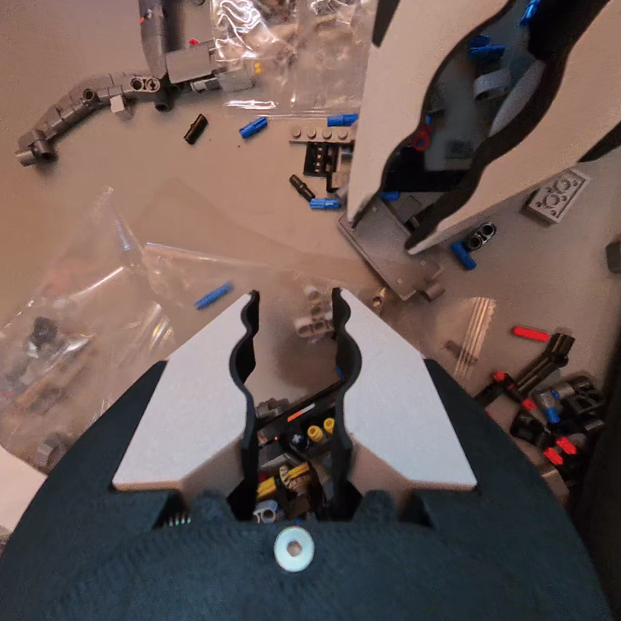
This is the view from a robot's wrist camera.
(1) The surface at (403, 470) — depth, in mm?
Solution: 63 mm
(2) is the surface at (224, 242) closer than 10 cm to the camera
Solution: no
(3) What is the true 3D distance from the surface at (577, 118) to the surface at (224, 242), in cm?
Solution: 15.0 cm
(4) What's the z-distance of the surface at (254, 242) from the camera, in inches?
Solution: 7.0 in
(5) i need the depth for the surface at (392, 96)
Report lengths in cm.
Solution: 10.6 cm
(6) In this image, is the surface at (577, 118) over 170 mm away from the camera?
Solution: no
